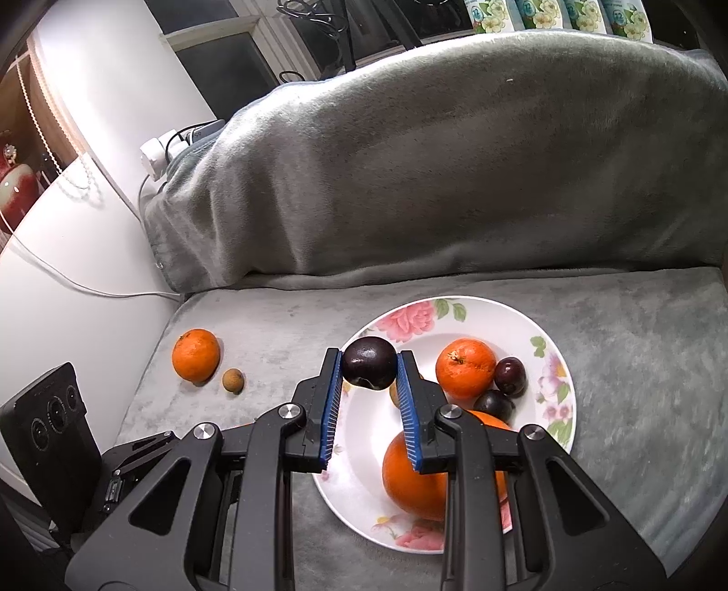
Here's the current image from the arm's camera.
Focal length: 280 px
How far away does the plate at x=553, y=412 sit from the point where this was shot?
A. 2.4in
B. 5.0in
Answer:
B. 5.0in
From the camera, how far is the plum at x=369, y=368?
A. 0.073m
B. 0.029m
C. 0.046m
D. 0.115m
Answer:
D. 0.115m
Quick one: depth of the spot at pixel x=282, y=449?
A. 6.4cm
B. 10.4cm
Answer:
A. 6.4cm
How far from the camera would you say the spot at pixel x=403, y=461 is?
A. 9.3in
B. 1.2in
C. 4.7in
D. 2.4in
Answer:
C. 4.7in
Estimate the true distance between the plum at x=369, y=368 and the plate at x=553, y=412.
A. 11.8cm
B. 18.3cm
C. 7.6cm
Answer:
A. 11.8cm
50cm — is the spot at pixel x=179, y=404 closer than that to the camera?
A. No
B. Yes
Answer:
B. Yes
